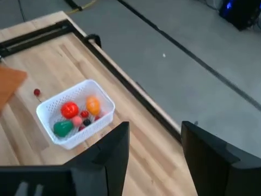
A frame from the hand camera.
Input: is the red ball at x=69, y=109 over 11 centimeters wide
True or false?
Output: false
